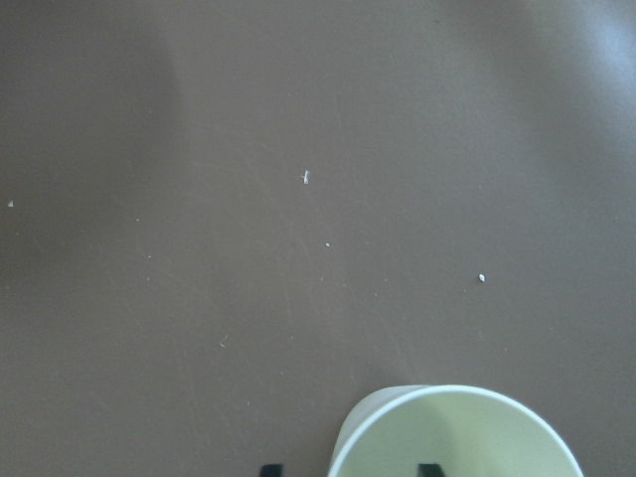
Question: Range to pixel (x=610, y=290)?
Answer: Approximately 0.226 metres.

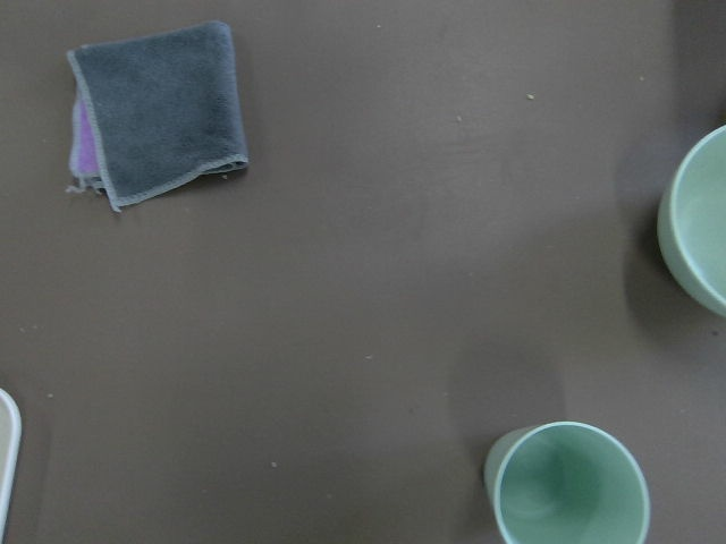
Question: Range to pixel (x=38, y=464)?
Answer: Approximately 0.353 metres.

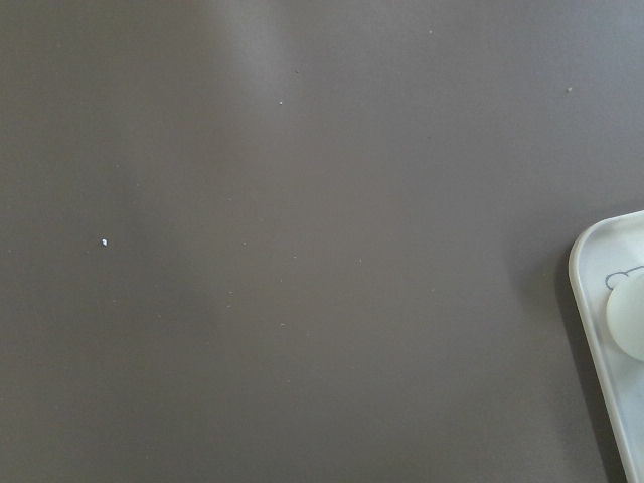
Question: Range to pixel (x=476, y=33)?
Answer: Approximately 0.326 metres.

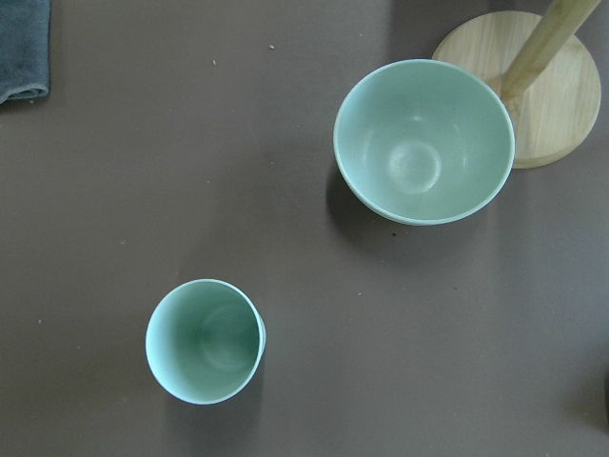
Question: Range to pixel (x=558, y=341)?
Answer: Approximately 0.349 metres.

